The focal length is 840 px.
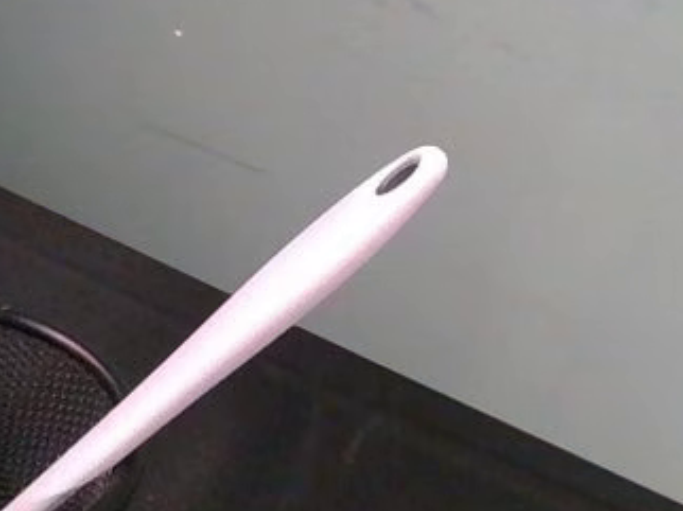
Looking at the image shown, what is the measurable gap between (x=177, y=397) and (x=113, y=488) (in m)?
0.024

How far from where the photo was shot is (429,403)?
418 millimetres

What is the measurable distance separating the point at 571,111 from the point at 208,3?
1.034ft

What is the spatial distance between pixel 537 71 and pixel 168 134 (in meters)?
0.332

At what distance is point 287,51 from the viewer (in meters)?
0.709

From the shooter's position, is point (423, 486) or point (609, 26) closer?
point (423, 486)

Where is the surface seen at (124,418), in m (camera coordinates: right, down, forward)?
(-0.046, 0.035, 0.174)

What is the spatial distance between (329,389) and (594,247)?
37.5 centimetres

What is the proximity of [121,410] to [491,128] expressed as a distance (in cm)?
55.6

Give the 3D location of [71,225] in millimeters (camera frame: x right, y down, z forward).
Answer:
(-146, -16, 444)

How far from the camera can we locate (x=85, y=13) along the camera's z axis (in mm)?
746

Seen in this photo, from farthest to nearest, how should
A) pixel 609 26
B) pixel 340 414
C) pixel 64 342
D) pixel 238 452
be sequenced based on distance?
pixel 609 26, pixel 340 414, pixel 238 452, pixel 64 342

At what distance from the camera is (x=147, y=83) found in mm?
754

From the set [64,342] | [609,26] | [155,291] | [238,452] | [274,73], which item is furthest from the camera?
[274,73]

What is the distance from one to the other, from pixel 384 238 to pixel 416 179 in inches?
0.54

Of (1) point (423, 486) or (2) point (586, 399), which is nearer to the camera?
(1) point (423, 486)

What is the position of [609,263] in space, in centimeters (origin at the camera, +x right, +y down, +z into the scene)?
(22.2, 0.7, 70.3)

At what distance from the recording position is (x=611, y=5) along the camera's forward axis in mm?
633

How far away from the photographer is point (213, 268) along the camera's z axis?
80.4 centimetres

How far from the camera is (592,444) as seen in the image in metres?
0.768

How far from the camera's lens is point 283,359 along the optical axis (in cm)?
40.9

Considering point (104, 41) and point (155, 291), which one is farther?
point (104, 41)

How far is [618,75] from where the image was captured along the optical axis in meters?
0.649
